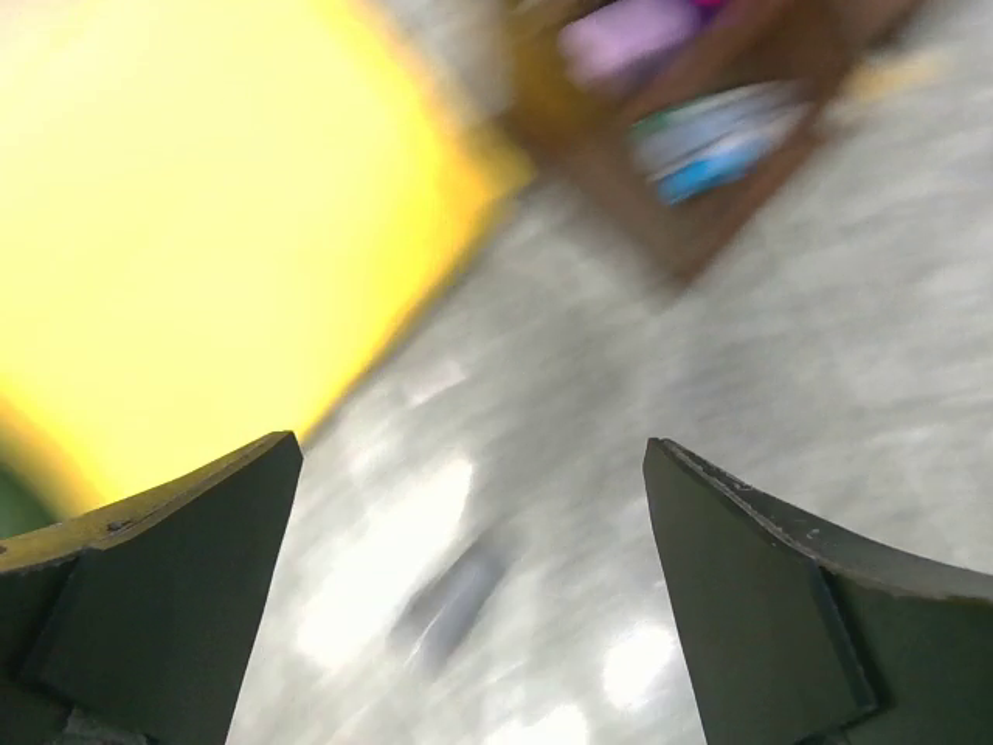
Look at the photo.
Prompt: Measure the gap from the fingertips to the yellow cloth located at <239, 187>.
Response: 9.7 inches

Prompt: How deep is the wooden organiser located at <761, 39> relative to the fingertips, in the gripper's pointing direction?
Response: 7.9 inches

Prompt: Tell me whether the wooden organiser located at <761, 39> sits left of the fingers. Reply YES or NO.
Response: NO

